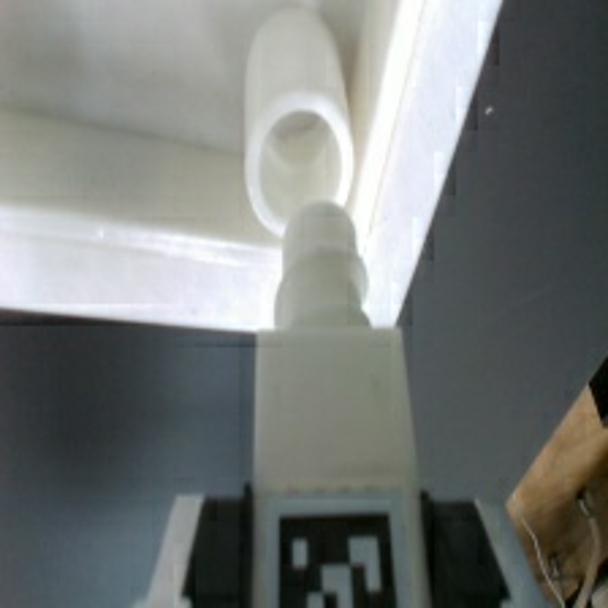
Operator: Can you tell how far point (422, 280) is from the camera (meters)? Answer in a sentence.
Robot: Point (422, 280) appears at a camera distance of 0.201 meters.
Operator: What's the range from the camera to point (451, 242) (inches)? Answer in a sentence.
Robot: From where the picture was taken, point (451, 242) is about 7.6 inches away.
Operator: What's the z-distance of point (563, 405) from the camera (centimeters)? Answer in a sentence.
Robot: Point (563, 405) is at a depth of 26.4 centimeters.
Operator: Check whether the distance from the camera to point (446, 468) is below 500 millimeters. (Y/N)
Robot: Y
